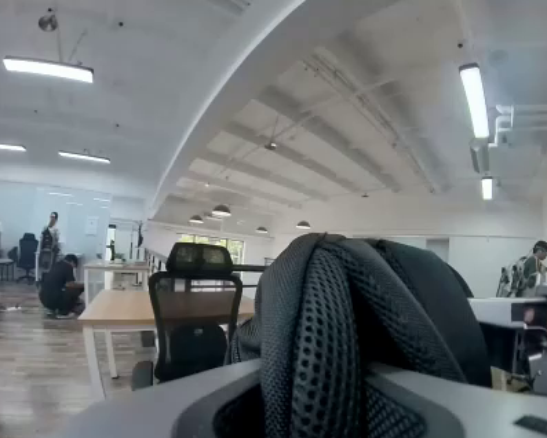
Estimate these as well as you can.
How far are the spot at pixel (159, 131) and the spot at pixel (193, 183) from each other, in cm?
Straight line: 294.4 cm.
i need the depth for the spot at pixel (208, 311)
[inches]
44.3 in.
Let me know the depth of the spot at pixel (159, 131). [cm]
423.2 cm from the camera.
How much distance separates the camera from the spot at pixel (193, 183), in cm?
708.6 cm from the camera.
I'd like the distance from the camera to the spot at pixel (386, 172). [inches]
206.8 in from the camera.
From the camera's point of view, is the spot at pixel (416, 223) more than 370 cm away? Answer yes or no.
Yes
